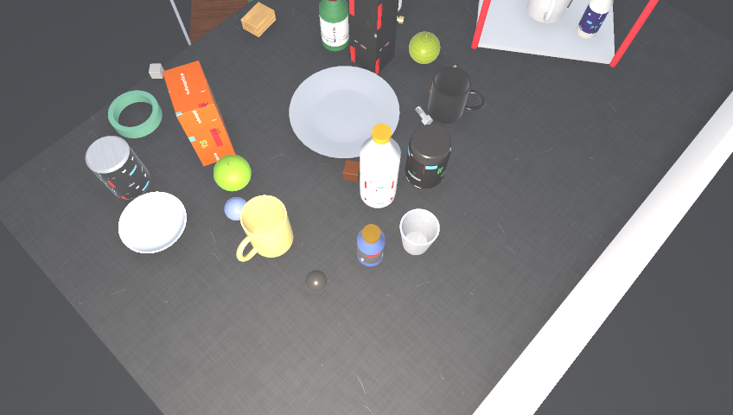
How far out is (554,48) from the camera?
1144 millimetres

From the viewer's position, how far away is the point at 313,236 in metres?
0.973

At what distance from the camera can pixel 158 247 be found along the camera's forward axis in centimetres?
94.8

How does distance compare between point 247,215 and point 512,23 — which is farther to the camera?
point 512,23

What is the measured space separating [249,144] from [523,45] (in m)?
0.615

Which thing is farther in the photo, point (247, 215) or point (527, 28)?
point (527, 28)

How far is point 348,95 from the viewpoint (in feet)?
3.602

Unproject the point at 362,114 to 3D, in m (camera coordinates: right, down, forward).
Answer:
(-0.008, -0.187, 1.079)

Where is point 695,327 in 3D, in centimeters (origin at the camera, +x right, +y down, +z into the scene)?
(107.0, 38.9, 174.6)

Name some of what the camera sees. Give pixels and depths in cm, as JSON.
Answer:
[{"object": "block", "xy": [258, 19], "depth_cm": 114.6}, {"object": "box", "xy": [198, 111], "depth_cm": 88.9}]

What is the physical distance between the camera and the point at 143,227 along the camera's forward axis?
97.3 centimetres

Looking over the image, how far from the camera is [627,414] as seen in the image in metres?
1.633

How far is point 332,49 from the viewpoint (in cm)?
114.7

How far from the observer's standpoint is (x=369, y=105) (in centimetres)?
108.9

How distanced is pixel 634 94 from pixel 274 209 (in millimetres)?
772

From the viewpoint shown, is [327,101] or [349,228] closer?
[349,228]

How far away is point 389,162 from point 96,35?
6.240 ft

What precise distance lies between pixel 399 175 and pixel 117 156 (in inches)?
19.67
